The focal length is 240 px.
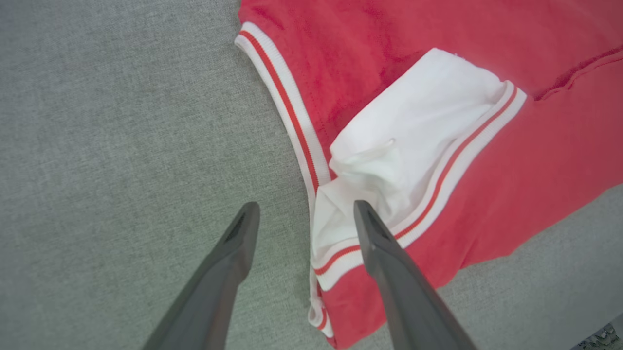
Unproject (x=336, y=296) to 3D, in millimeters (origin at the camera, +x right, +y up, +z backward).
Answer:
(14, -71, -131)

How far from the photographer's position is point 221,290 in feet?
0.212

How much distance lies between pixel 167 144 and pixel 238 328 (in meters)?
0.110

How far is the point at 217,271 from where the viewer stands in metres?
0.068

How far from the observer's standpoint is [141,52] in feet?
0.435

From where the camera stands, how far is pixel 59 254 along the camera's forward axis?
0.118 metres

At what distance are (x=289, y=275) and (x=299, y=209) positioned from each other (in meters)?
0.038

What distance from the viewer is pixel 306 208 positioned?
0.140 metres

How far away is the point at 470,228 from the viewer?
0.496 feet

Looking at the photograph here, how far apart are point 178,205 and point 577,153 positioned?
0.922ft

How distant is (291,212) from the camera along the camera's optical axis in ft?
0.454

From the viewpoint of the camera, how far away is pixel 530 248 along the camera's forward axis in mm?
168

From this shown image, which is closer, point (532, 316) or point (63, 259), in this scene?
point (63, 259)

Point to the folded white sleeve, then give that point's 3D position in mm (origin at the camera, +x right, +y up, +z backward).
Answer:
(413, 140), at (62, 16, -143)

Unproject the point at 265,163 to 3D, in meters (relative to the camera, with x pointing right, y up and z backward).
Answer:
(-0.026, 0.003, -0.138)

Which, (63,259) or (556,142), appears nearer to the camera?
(63,259)

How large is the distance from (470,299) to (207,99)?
21.6 centimetres
